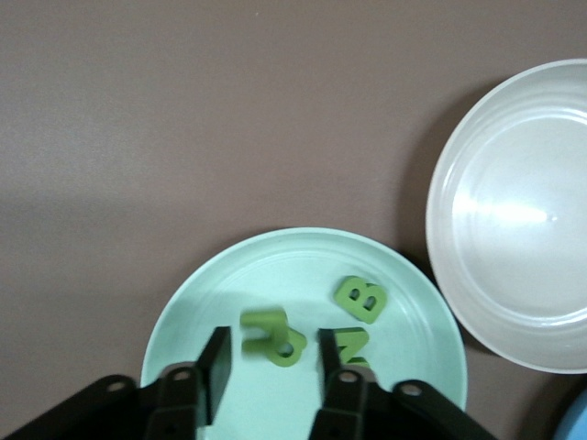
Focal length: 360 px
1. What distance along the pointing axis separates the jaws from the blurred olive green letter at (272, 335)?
Still 0.063 metres.
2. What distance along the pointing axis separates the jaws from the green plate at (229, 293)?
Still 0.063 metres.
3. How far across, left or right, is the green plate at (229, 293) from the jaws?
0.032 metres to the left.
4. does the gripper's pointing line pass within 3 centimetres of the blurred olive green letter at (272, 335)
yep
